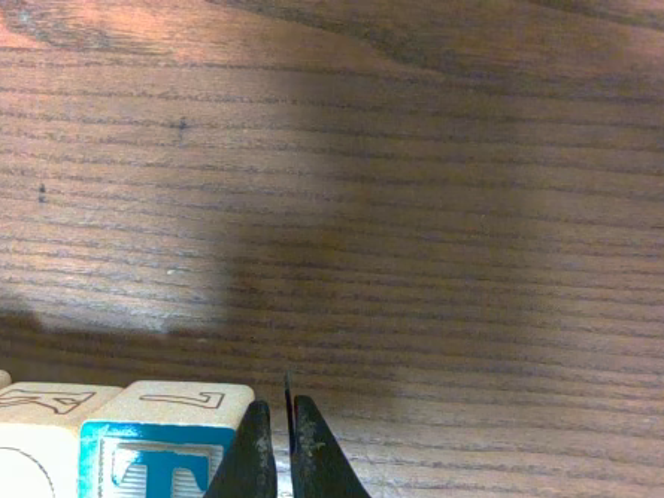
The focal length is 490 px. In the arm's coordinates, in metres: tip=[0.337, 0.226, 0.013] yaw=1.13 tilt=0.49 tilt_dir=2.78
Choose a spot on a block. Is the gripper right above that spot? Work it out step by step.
Block: pixel (157, 437)
Where the gripper would land: (273, 415)
Gap right in the picture ≈ -0.019 m
Gap up in the picture ≈ 0.003 m
Picture right, in the arm's axes = (cos(yaw), sin(yaw)) = (cos(1.13), sin(1.13)) = (0.427, 0.904)
Picture up, in the arm's axes = (-sin(yaw), cos(yaw)) = (-0.904, 0.427)
Move = gap right × picture right + gap up × picture up = -0.019 × (0.427, 0.904) + 0.003 × (-0.904, 0.427) = (-0.011, -0.016) m
New position = tip + move = (0.337, 0.226) + (-0.011, -0.016) = (0.326, 0.210) m
Distance to move = √((-0.011)² + (-0.016)²) = 0.019 m
Lined up (within 0.02 m)? 0.019 < 0.02, so yes
